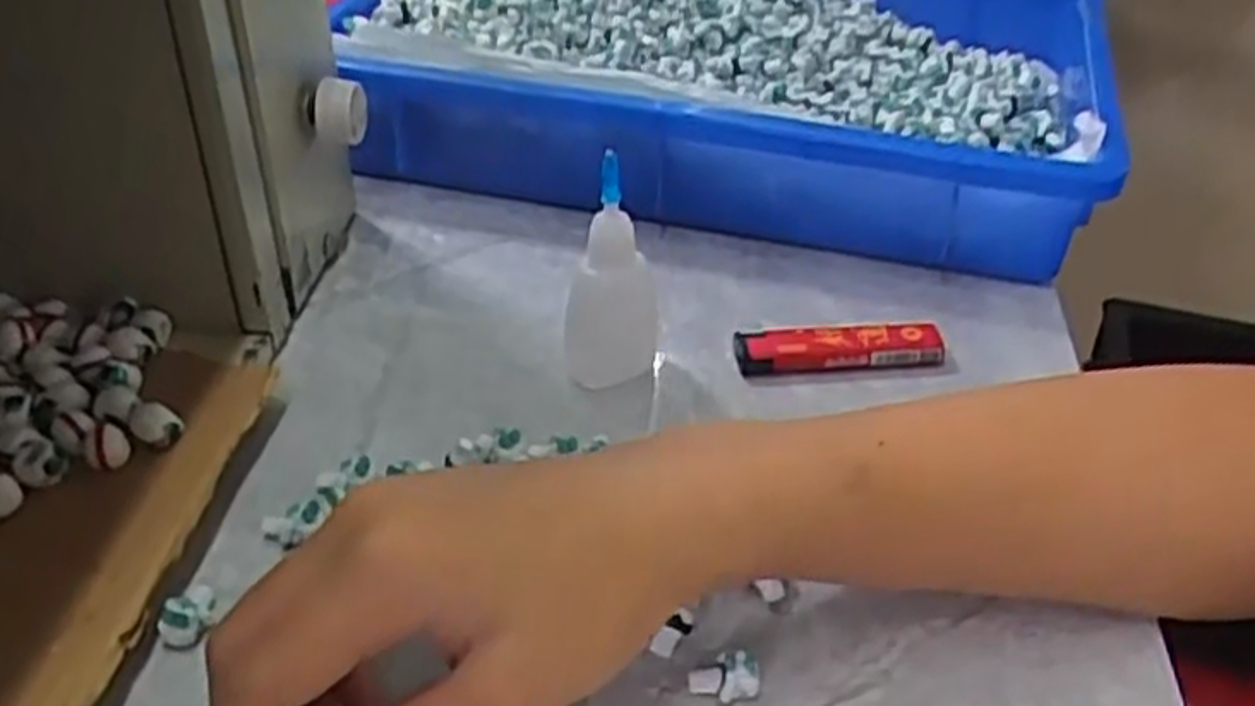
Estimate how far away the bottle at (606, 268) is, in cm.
39.5
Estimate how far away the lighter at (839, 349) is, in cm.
42.5
